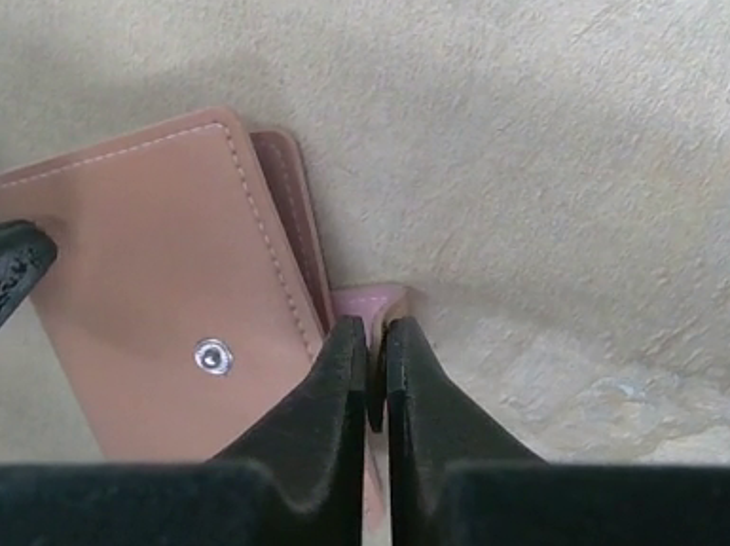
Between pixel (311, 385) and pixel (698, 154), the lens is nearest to pixel (311, 385).
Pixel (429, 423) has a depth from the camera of 9.1 cm.
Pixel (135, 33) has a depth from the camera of 16.2 cm.
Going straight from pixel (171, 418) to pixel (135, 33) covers 9.0 cm.
